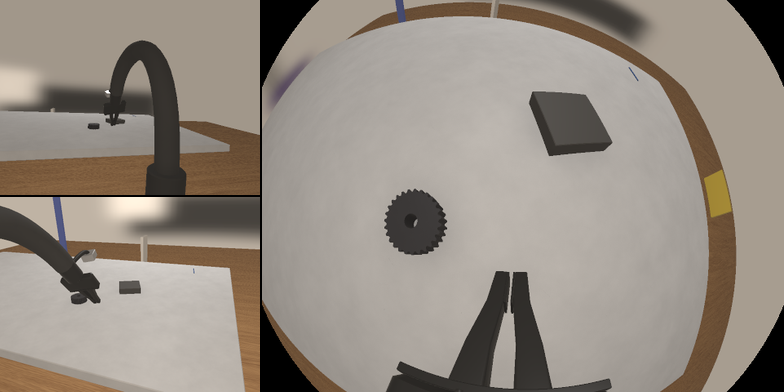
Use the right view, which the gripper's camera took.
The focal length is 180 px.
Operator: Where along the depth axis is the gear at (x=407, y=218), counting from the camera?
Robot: Approx. 133 mm.
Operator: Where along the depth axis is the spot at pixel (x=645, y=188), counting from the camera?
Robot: Approx. 221 mm.
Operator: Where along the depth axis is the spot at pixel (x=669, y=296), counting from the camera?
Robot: Approx. 177 mm.
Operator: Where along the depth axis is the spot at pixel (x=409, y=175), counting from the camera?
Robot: Approx. 162 mm.
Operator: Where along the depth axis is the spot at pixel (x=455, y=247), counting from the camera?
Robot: Approx. 152 mm.
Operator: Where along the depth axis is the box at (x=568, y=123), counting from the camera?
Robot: Approx. 193 mm.
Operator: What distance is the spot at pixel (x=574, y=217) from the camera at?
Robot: Approx. 184 mm.
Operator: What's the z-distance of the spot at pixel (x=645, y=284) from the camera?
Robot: Approx. 176 mm.
